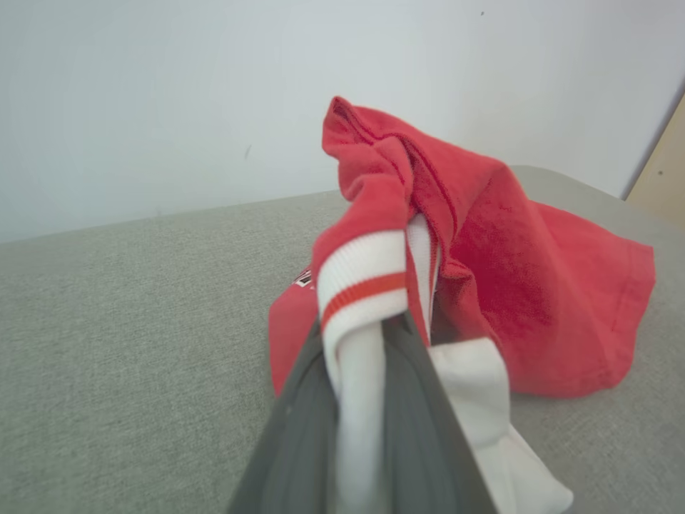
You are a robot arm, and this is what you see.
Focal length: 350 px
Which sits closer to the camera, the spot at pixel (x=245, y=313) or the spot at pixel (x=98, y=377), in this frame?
the spot at pixel (x=98, y=377)
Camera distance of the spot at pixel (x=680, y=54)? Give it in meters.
0.791 meters
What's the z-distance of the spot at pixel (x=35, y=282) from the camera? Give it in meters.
0.217 meters
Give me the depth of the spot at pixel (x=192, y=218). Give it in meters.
0.308 meters
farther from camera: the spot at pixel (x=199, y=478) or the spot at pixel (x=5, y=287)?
the spot at pixel (x=5, y=287)
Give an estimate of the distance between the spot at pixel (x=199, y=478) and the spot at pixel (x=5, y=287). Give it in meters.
0.182 meters
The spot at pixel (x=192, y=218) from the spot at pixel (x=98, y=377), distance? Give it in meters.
0.171 meters
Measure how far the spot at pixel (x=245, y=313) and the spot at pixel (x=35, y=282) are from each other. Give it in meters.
0.136 meters
